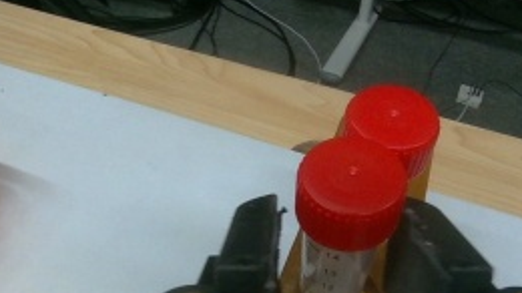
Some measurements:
Across, is the red cap at (x=352, y=175) bigger than 3 cm?
No.
